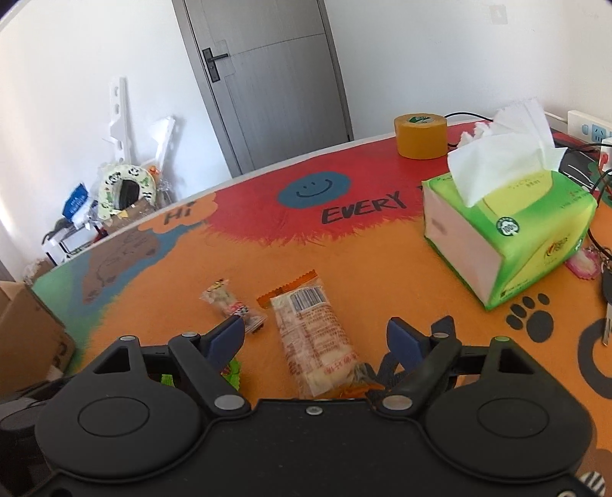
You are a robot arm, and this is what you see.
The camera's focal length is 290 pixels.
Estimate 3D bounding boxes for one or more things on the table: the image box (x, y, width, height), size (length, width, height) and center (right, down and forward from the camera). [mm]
- packaged bread snack: [201, 279, 66, 54]; [60, 26, 20]; [-57, 47, 221] mm

